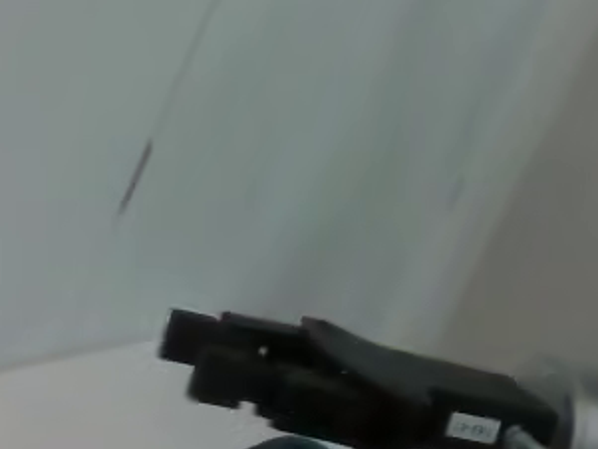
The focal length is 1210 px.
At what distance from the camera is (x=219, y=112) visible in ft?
2.514

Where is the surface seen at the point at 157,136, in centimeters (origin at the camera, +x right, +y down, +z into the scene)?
(-8.3, -5.2, 71.1)

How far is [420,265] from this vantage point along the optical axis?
142.9 centimetres

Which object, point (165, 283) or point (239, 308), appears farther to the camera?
point (239, 308)

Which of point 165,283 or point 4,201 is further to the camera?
point 165,283

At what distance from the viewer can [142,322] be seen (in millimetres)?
833

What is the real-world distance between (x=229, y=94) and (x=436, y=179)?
56.4cm

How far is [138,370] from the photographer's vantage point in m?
0.795

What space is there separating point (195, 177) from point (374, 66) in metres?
0.239

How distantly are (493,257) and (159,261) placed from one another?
0.983 m

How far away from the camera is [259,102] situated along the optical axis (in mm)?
811

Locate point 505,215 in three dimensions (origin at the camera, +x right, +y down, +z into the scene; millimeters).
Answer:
(289, -13, 1700)

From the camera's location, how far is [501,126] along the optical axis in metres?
1.439

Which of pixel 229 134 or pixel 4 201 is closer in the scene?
pixel 4 201

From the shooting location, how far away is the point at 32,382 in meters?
0.703

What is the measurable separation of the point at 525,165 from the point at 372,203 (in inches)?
22.75

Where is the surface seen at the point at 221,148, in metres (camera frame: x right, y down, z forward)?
(-0.051, -0.051, 0.797)

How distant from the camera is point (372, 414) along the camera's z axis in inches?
17.37

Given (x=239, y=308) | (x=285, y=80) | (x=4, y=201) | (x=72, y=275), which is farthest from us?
(x=239, y=308)

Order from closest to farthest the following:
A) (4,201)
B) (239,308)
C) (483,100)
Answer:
(4,201), (239,308), (483,100)

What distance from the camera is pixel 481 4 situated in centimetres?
112.7

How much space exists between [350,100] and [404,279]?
1.551 ft

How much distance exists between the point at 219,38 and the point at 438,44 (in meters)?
0.400
